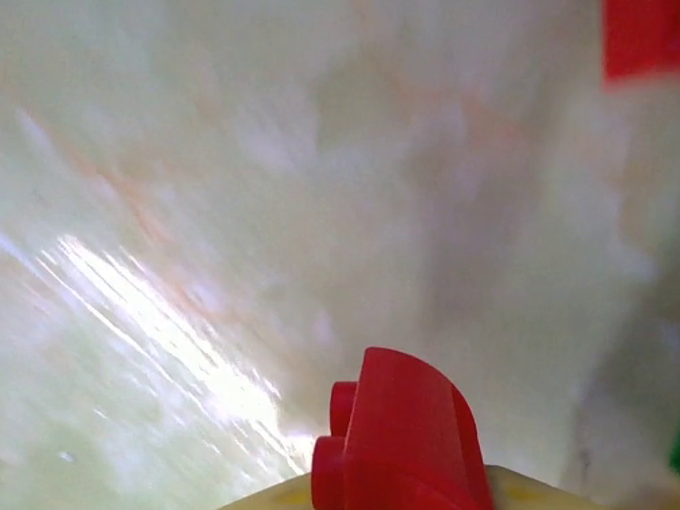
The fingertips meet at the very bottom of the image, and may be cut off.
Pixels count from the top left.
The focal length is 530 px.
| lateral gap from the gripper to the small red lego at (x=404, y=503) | Left: 0.1 cm. |
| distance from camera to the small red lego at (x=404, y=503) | 6.3 cm. |
